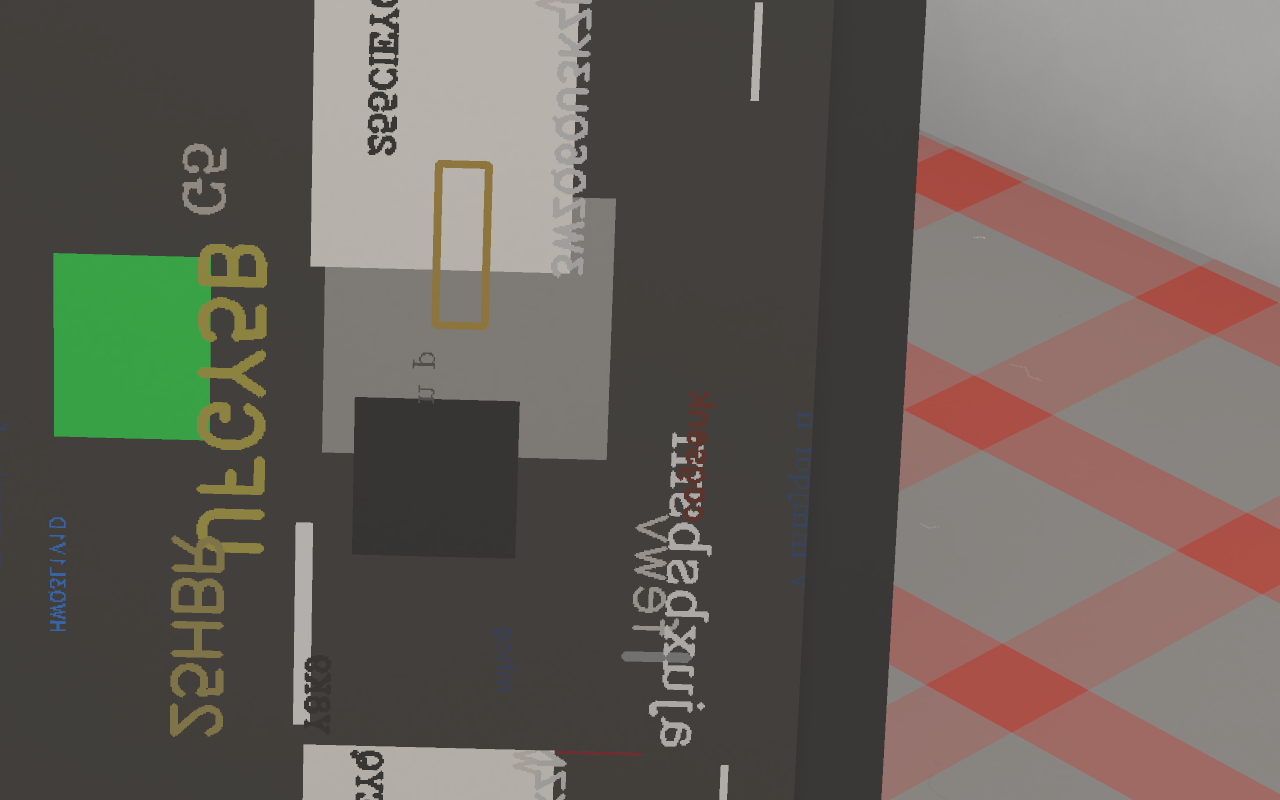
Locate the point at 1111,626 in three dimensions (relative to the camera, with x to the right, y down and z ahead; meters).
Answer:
(0.063, 0.030, 0.700)

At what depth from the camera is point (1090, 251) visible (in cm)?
79.2

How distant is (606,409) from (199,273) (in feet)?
0.14

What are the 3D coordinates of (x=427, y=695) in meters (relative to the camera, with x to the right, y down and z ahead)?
(-0.022, 0.030, 0.530)

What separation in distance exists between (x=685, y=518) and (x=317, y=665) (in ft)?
0.13

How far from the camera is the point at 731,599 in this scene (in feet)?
1.73

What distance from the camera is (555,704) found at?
20.91 inches

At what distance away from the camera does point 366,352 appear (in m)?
0.52

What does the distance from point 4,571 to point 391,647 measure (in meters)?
0.04

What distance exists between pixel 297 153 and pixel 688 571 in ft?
0.19

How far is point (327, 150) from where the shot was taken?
20.09 inches

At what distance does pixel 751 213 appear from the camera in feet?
1.68

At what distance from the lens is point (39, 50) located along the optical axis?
1.661 ft

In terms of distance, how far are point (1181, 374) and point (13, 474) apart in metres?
0.28

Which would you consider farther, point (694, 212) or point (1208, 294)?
point (1208, 294)

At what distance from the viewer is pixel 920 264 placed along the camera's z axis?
0.79m

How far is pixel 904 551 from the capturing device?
715 millimetres

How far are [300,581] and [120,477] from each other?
21mm

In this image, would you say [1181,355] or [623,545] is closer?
[623,545]

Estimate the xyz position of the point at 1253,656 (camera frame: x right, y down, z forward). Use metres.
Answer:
(0.082, 0.034, 0.695)
